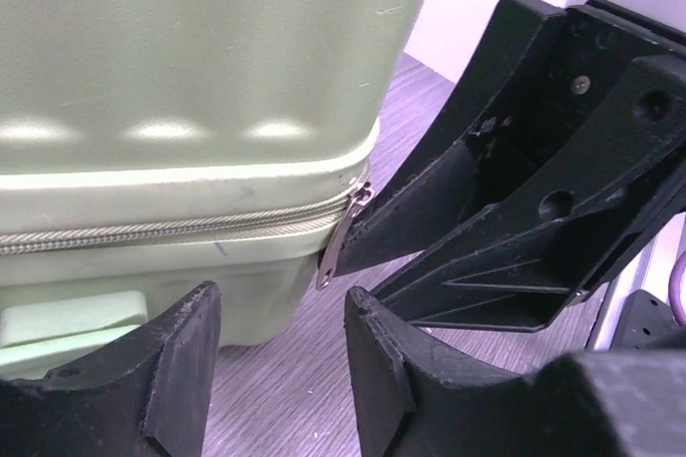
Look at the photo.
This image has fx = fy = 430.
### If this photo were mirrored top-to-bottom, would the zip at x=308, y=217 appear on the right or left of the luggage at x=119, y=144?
Right.

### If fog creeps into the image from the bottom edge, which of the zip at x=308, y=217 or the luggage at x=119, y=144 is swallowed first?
The zip.

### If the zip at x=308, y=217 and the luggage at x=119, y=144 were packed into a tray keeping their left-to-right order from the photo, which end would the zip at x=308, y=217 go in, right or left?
Right.

